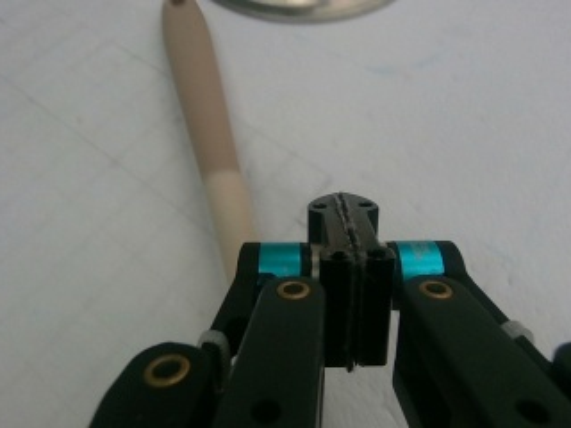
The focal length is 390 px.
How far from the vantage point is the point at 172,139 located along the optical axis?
0.169m

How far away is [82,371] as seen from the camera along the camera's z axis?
128mm

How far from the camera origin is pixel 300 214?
5.93 inches

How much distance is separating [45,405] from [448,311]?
0.128 meters

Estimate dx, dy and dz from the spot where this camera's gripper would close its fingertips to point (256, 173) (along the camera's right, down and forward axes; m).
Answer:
(-0.025, -0.023, 0.048)

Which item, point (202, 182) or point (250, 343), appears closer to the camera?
point (250, 343)

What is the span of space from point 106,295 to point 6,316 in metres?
0.034

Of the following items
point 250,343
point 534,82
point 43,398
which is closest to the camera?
point 250,343

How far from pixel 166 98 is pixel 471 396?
6.74 inches

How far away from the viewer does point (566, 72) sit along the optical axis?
18.0 cm

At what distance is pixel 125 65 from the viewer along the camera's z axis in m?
0.190

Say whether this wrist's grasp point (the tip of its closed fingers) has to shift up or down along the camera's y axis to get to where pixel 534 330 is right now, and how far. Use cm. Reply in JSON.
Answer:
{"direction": "down", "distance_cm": 3.3}

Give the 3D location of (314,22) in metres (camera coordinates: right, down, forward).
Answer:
(0.015, -0.099, 0.199)

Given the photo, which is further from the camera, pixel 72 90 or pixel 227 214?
pixel 72 90

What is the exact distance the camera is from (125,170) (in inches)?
6.39

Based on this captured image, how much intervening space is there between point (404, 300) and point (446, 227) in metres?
0.091

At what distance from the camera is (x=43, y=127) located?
17.4 centimetres

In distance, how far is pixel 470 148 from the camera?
0.531 ft

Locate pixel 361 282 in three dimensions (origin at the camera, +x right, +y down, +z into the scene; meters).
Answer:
(0.014, 0.013, 0.073)

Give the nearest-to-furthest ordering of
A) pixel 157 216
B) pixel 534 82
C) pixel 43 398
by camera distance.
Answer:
pixel 43 398 < pixel 157 216 < pixel 534 82

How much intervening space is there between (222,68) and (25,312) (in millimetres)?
130

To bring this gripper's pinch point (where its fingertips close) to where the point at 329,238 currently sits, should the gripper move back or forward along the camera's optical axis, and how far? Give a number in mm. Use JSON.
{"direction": "back", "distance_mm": 32}

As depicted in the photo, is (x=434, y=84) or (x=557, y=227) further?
(x=434, y=84)

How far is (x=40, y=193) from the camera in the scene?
159 mm

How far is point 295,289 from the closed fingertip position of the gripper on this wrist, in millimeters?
45

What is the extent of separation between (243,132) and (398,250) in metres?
0.109

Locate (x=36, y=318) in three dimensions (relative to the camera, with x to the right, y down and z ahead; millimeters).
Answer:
(-86, 36, 136)
